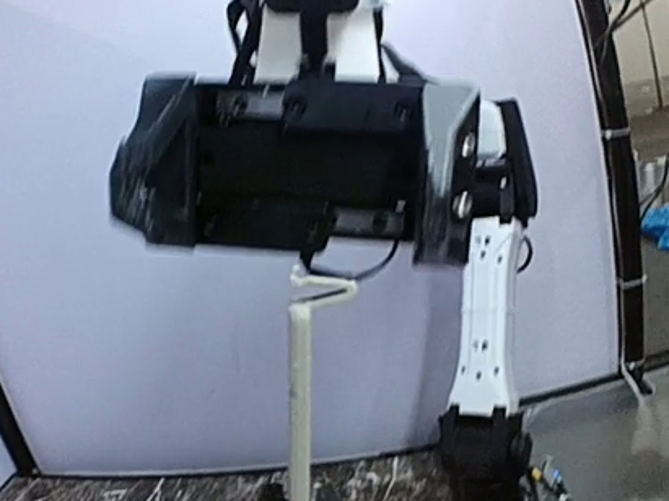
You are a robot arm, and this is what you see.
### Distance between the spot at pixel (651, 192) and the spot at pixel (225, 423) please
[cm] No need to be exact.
roughly 69 cm

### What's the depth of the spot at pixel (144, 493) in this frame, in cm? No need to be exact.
roughly 73 cm

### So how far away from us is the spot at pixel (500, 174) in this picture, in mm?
roughly 531 mm

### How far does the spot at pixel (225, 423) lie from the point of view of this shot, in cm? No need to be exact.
roughly 82 cm

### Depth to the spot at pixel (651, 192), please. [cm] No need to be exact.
roughly 65 cm

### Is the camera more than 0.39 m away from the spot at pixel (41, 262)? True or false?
true

